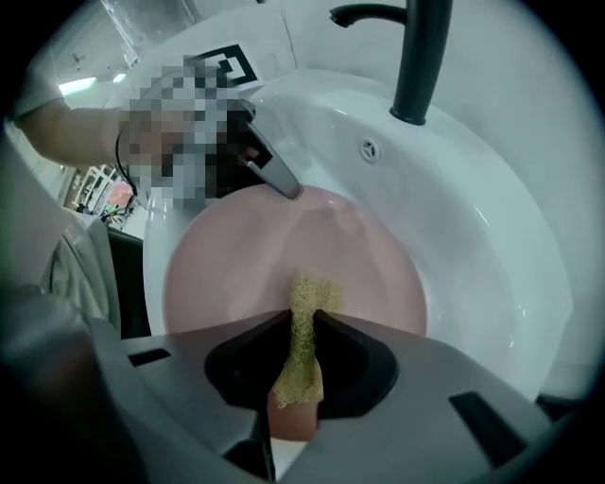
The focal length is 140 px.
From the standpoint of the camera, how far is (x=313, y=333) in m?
0.101

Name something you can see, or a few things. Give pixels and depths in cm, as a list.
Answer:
- sponge (305, 325): 10.2 cm

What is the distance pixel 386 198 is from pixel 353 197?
0.062m

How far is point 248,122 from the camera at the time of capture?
106mm

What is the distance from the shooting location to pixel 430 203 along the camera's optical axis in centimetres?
11.0

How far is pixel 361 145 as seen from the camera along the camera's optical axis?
0.491ft

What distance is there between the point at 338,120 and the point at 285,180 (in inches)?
4.52

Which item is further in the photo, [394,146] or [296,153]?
[296,153]

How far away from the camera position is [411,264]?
164 millimetres

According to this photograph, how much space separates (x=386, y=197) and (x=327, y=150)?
0.126 meters

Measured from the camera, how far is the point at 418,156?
0.102 m

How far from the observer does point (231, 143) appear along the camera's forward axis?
0.365 ft

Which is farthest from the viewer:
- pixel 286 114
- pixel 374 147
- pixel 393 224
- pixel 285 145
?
pixel 285 145

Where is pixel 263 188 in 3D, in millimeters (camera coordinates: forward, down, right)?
(167, -66, -49)

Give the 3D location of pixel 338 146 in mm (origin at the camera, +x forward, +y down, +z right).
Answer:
(186, -141, 53)

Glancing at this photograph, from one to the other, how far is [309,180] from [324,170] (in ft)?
0.107

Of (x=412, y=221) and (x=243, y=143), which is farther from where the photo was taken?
(x=412, y=221)

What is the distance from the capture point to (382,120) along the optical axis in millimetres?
119
